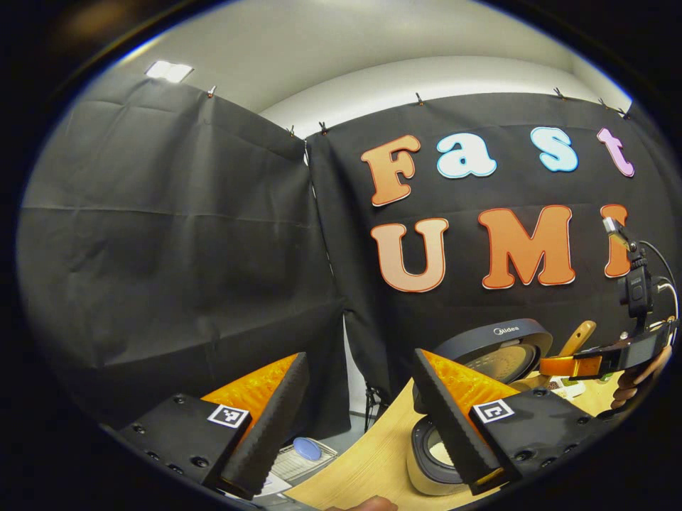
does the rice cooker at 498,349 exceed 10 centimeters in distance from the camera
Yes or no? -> Yes
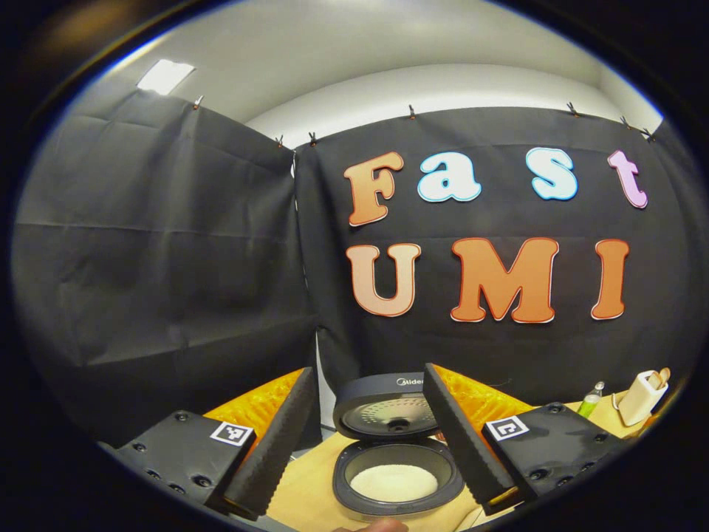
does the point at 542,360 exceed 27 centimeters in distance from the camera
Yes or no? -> Yes
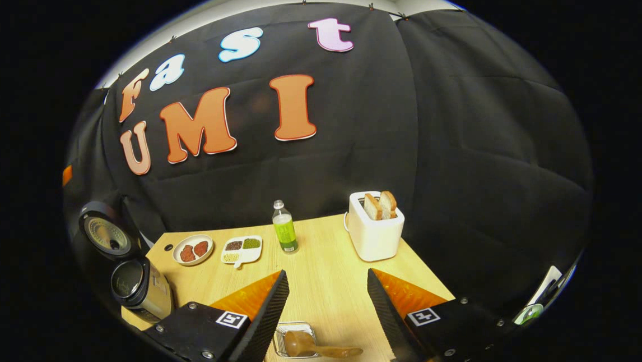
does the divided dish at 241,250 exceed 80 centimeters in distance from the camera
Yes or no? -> No
